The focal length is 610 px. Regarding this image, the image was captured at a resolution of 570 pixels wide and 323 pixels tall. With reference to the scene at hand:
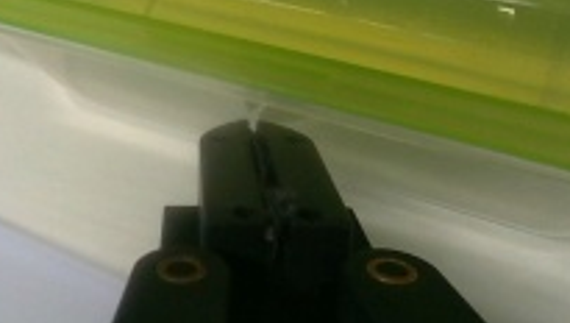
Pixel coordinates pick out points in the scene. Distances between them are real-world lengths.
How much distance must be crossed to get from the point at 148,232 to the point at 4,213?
0.04 m

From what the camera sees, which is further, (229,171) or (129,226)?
(129,226)

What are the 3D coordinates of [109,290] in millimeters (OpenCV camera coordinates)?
(-40, 29, 133)

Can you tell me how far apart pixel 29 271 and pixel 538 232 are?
0.352 feet

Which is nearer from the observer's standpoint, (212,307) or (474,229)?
(212,307)

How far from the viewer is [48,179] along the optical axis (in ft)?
0.43

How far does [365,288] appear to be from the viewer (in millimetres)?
75

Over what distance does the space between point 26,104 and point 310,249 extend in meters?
0.09

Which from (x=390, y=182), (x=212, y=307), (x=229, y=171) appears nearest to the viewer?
(x=212, y=307)

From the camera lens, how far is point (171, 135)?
0.440ft

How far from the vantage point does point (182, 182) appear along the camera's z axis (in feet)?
0.39

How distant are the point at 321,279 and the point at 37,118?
0.292 feet

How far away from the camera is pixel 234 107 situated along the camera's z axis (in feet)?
0.38

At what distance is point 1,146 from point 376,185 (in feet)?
0.28

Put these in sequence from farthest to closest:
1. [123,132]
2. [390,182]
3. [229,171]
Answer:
[123,132] → [390,182] → [229,171]

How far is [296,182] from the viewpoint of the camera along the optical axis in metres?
0.09

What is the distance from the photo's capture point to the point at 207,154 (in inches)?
3.75

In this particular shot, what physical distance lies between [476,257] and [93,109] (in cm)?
8.7

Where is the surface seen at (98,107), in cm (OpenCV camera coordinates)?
(-4.4, -1.3, 13.8)

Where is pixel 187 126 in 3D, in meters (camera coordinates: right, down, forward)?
(-0.022, -0.008, 0.134)

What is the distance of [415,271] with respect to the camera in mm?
79

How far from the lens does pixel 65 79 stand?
5.55 inches

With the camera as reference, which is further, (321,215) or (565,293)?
(565,293)
